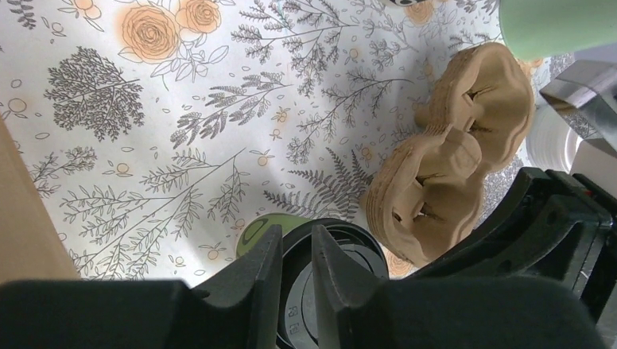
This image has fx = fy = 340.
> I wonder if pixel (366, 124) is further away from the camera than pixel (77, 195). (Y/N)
Y.
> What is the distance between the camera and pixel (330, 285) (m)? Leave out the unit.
0.079
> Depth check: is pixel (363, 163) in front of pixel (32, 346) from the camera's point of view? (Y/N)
N.
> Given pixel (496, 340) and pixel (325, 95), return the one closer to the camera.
pixel (496, 340)
